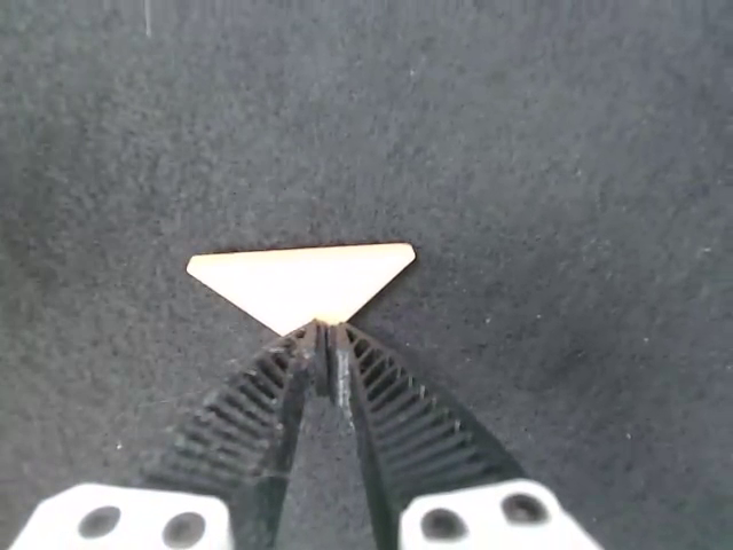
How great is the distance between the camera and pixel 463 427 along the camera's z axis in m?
0.09

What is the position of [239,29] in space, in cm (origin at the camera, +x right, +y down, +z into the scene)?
(-2.3, -4.5, 10.0)

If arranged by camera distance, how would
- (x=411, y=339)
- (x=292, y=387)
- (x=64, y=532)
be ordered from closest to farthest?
(x=64, y=532) → (x=292, y=387) → (x=411, y=339)

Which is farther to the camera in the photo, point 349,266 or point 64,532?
point 349,266

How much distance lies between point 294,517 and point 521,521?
8.5 centimetres

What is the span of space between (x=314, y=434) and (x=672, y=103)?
109 millimetres

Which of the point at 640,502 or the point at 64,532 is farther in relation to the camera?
the point at 640,502

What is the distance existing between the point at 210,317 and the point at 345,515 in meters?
0.07

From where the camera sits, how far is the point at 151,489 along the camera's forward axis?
0.255 feet

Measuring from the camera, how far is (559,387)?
0.13 meters

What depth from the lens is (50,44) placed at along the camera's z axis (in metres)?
0.10

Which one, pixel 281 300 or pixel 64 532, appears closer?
pixel 64 532

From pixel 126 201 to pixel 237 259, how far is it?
2.6 cm

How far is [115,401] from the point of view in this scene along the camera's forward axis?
129mm

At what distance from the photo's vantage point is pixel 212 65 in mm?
102

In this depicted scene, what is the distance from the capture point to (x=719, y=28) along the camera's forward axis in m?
0.10

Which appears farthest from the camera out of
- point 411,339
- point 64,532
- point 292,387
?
point 411,339

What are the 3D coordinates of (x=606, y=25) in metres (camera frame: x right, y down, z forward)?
(0.047, -0.046, 0.099)

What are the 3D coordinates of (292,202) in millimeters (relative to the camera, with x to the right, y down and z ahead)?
(-14, -14, 111)

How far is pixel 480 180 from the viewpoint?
0.11 m

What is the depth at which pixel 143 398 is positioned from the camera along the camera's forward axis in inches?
5.06

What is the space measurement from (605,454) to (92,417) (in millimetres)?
131

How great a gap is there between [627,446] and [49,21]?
16.2cm
